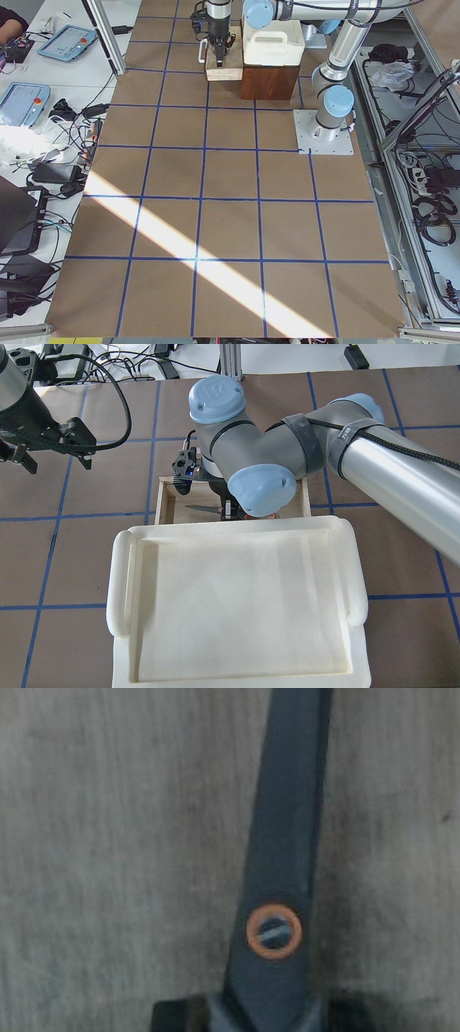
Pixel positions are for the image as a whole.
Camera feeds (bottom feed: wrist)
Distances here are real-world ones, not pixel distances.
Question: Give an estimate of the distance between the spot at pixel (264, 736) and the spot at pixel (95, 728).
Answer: About 3.7 cm, straight-line.

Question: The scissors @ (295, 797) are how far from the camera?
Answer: Around 13.7 cm.

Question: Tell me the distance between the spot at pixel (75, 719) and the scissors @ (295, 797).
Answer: Roughly 4.8 cm in a straight line.

